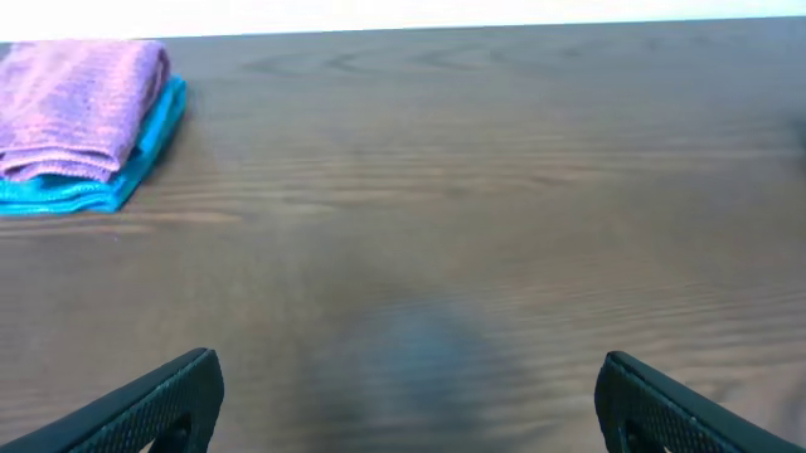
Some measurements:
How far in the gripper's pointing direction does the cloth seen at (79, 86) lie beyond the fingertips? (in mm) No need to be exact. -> That'd be 251 mm.
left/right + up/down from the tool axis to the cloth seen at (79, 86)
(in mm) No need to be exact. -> About 248 mm to the left and 33 mm up.
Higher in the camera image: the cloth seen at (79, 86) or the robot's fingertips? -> In the camera image, the cloth seen at (79, 86) appears higher than the robot's fingertips.
